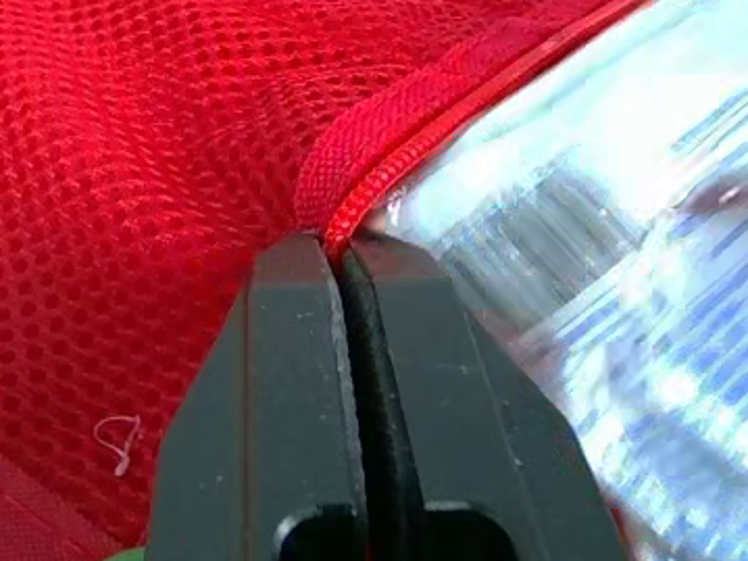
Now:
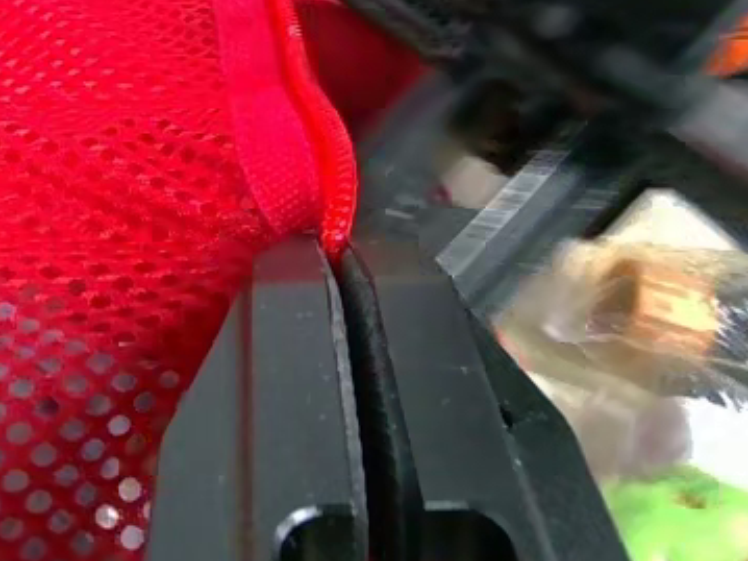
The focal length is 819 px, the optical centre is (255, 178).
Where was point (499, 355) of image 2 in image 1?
on the gripper
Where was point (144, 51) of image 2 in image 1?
hidden
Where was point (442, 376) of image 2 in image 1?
on the gripper
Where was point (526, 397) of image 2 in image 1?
on the gripper
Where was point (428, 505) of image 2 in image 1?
on the gripper
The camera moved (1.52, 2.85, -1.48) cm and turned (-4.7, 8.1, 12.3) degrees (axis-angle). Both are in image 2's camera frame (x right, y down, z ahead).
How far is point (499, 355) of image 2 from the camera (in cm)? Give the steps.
Match in image 1: it moves with the camera, so can't triangulate
Estimated depth ≈ 7.1 cm
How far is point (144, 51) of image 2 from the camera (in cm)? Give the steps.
Match in image 1: hidden, so can't triangulate
Estimated depth ≈ 13.2 cm
